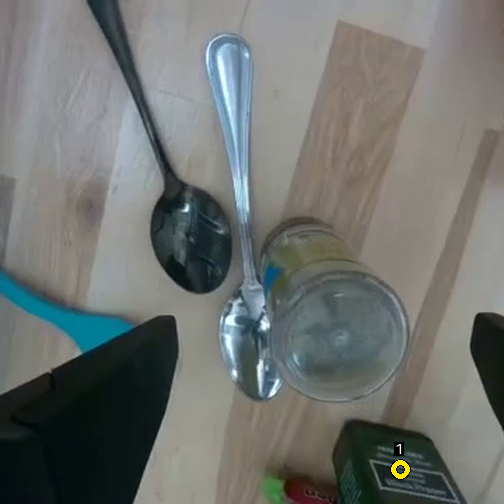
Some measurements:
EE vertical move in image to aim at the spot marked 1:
Down.
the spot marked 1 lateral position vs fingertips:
Right: 47 mm.
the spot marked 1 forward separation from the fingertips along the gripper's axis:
88 mm.
